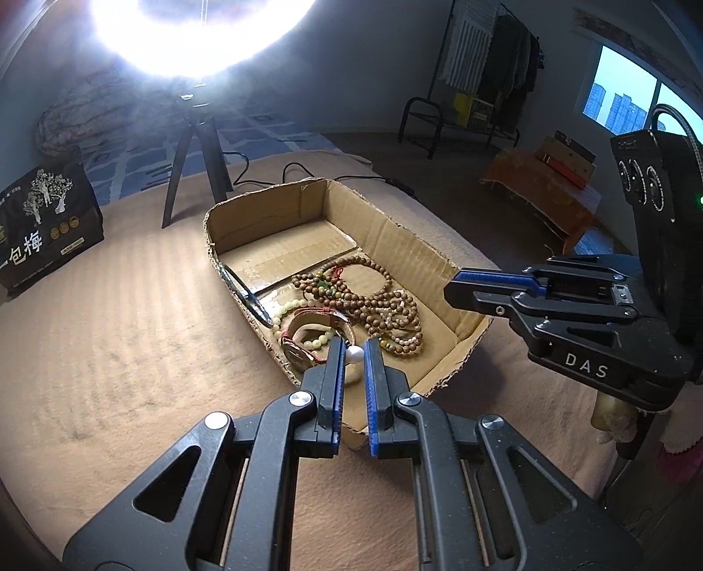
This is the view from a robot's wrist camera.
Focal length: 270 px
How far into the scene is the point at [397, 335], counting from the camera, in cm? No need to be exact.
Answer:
Roughly 25 cm.
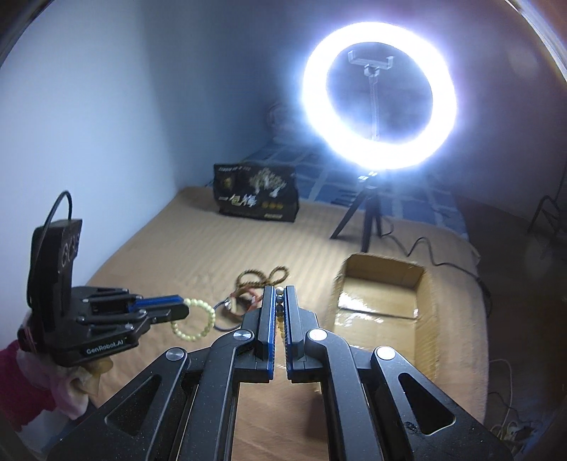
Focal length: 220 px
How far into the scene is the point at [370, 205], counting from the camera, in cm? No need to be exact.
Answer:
Roughly 40 cm.
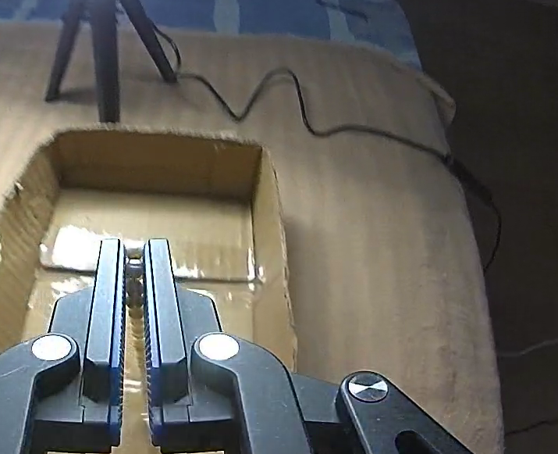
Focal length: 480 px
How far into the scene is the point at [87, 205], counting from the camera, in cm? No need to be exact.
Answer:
Roughly 35 cm.
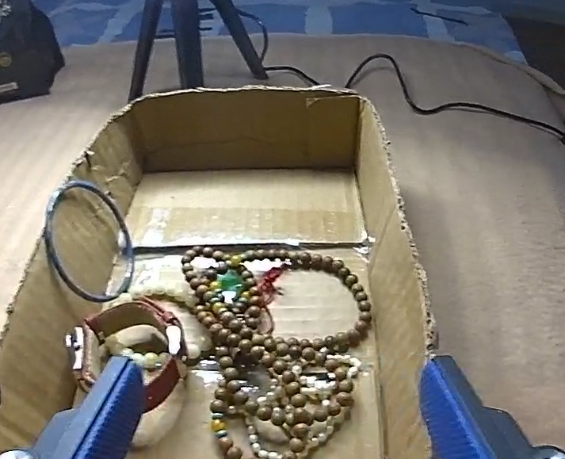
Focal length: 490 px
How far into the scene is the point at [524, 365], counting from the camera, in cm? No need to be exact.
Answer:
Roughly 23 cm.
